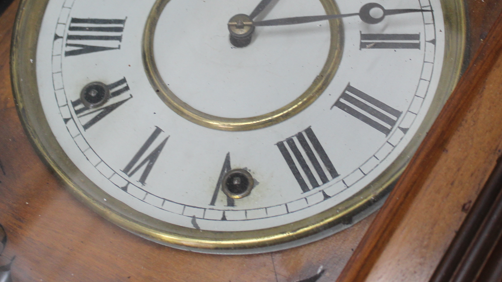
Range to the white clock dial at (244, 79)? [centimetres] Answer in JSON.
Answer:
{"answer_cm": 49.5}
Give me the range from the camera to the inner brass ring on dial at (247, 121). [centimetres] Answer in JSON.
Answer:
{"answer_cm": 48.5}
camera to the clock hand at (361, 14) distance pls
[centimetres] Answer in JSON.
Answer:
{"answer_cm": 49.6}
How far is it from the clock hand at (361, 14) over to the inner brass ring on dial at (247, 121)? [centimetres] Answer in JSON.
Answer:
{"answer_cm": 6.9}
